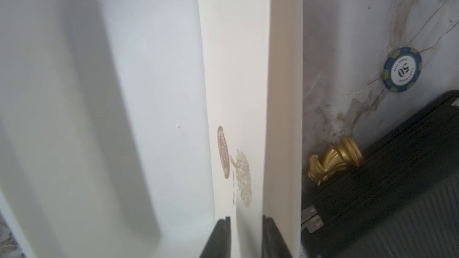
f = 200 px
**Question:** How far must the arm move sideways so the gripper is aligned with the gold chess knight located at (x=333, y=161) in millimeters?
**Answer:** 81 to the right

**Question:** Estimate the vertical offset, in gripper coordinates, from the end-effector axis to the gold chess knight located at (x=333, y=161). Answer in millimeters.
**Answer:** 35 down

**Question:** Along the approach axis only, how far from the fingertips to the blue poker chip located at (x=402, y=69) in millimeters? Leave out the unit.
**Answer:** 128

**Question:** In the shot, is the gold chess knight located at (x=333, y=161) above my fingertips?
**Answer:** yes

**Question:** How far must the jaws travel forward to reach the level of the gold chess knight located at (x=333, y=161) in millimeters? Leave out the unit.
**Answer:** 90

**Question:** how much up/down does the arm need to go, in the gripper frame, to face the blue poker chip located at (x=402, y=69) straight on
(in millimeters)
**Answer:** 37 up

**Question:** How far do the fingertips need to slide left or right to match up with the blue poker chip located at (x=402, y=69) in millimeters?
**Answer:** 147 to the right

